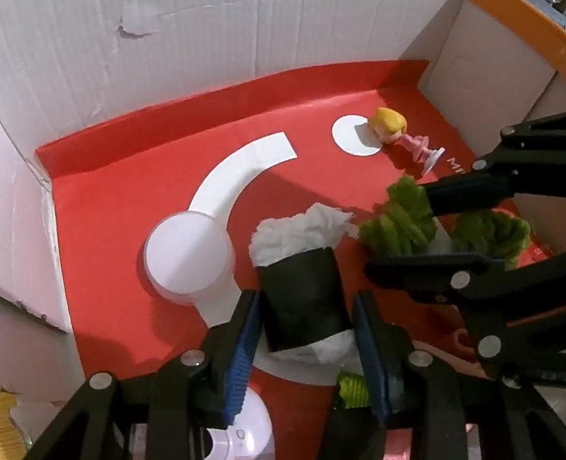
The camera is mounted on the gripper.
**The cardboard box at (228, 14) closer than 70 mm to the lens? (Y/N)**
N

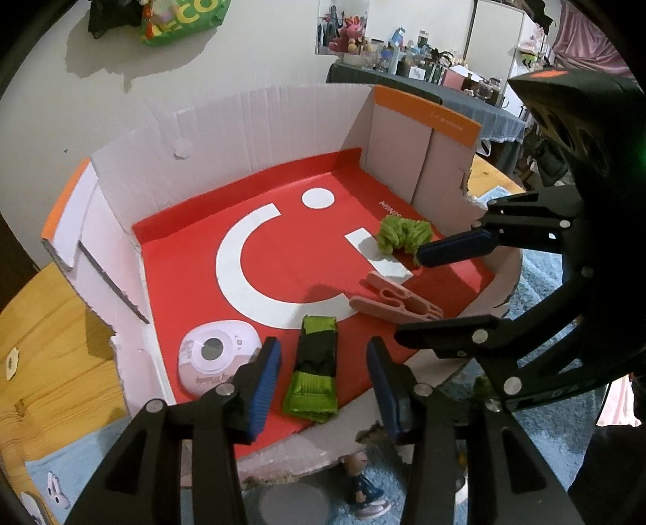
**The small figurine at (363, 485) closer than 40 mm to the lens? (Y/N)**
N

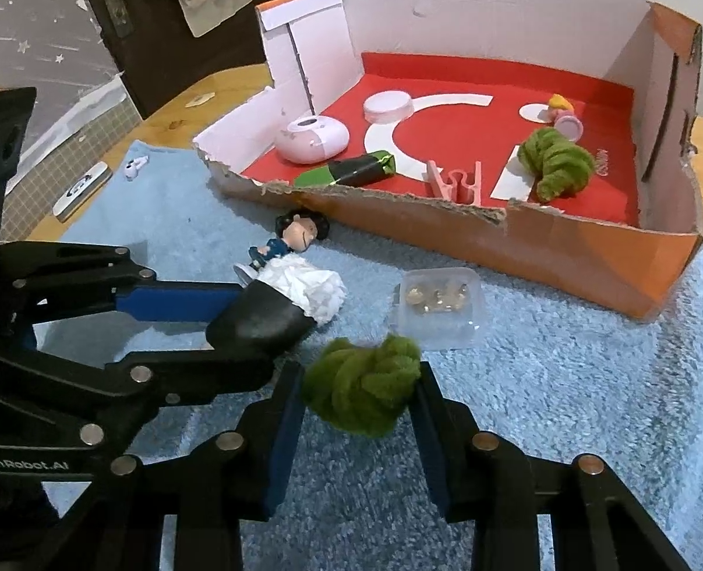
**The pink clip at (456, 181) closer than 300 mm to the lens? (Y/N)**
Y

